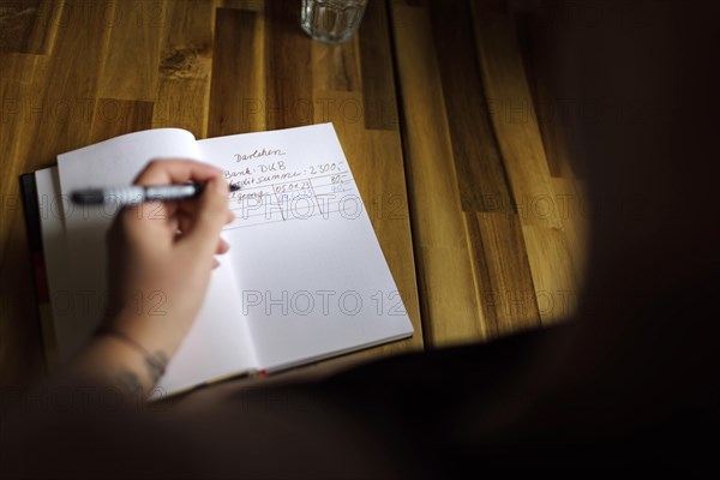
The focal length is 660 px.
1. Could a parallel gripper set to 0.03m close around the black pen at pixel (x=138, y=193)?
yes
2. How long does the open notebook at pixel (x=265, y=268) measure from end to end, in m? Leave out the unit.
0.283
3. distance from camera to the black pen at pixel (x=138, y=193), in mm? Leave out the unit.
465
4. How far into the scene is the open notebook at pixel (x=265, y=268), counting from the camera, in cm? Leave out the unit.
52.8
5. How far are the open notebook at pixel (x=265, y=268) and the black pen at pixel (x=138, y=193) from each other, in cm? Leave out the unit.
11.6
